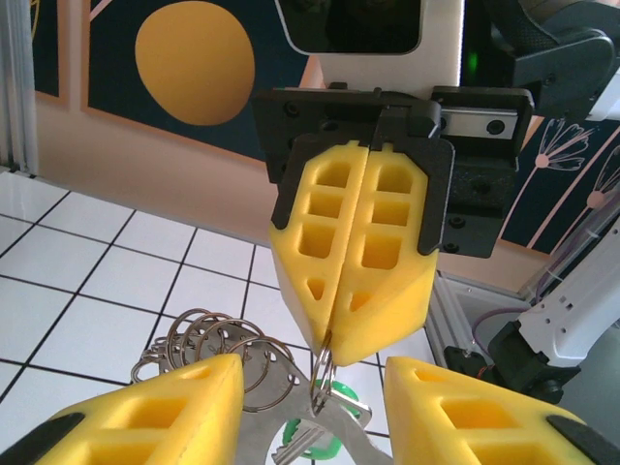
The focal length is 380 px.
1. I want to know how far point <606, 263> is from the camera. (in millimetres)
395mm.
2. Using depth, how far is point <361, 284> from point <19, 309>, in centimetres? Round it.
46cm.
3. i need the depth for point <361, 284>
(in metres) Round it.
0.11m.
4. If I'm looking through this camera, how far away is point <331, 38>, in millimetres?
122mm.
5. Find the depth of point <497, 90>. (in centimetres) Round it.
14cm.
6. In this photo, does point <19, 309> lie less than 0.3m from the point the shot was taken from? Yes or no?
No.
